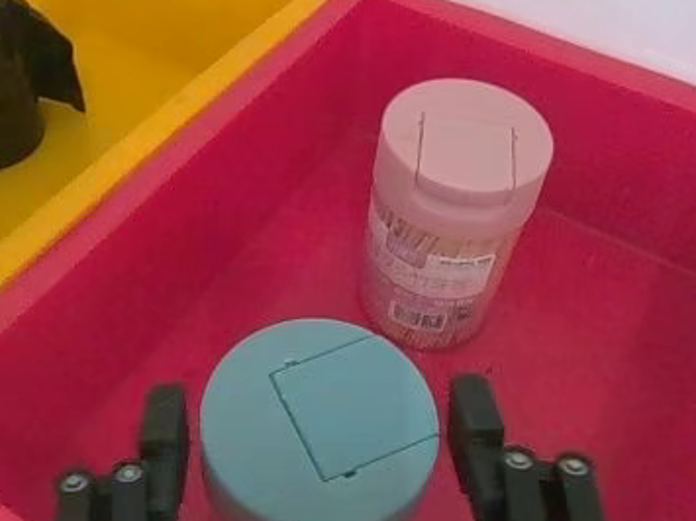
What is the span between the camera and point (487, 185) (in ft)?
0.698

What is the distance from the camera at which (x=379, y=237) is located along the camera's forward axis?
0.802ft

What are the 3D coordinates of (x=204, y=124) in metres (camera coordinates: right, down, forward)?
(-0.044, -0.042, 0.236)

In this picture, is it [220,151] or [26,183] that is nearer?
[220,151]

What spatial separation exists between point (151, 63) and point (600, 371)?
0.237m

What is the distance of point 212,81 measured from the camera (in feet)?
0.822

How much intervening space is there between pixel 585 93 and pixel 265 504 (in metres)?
0.196

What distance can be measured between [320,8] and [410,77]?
0.150 ft

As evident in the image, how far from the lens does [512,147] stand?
0.222 m

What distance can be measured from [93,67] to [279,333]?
235mm

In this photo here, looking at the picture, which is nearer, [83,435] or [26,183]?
[83,435]

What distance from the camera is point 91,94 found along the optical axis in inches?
13.37

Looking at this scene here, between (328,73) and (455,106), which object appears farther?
(328,73)

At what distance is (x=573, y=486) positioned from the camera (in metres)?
0.140

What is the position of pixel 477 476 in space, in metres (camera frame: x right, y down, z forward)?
(0.024, 0.040, 0.147)

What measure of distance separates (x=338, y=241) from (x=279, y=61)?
0.073 meters

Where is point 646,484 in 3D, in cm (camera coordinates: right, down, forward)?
(8.8, 6.6, 23.8)

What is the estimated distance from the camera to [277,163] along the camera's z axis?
28.3cm

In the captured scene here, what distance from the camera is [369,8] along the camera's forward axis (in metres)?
0.297

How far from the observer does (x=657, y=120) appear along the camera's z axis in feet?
0.894

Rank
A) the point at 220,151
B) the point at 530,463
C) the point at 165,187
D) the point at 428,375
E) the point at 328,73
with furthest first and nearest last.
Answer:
the point at 328,73, the point at 428,375, the point at 220,151, the point at 165,187, the point at 530,463

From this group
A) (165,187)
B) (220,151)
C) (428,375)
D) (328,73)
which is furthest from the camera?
(328,73)
